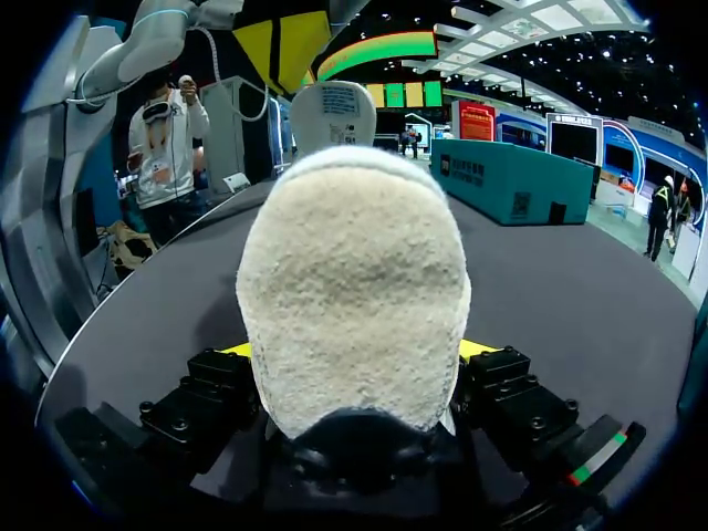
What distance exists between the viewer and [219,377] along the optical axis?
0.060m

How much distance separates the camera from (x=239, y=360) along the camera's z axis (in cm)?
7.0

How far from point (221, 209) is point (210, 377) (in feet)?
1.977

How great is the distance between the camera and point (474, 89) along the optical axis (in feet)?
17.137

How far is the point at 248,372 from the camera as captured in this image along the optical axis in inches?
2.81

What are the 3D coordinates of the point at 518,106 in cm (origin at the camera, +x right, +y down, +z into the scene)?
(511.8, -476.6, 511.6)

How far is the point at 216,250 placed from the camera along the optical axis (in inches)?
11.97

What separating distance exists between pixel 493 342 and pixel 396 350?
0.130 meters

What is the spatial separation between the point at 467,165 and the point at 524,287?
337 mm

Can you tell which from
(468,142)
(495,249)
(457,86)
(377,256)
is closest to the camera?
(377,256)

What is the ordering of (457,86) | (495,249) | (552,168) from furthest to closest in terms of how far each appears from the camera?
(457,86) → (552,168) → (495,249)

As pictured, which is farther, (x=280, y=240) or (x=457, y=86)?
(x=457, y=86)

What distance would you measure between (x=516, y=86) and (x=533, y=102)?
785mm

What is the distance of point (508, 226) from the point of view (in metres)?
0.344

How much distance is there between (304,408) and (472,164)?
49.3cm

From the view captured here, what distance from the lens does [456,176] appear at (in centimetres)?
49.5

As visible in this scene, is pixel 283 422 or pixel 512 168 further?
pixel 512 168

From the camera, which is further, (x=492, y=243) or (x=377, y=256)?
(x=492, y=243)

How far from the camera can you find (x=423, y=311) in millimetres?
54

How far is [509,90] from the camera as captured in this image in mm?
5039

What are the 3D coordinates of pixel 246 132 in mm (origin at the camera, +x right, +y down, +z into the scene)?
(-2419, -2624, 4115)

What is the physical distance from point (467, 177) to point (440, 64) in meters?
7.299

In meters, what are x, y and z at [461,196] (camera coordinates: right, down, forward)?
(0.230, -0.131, 0.480)
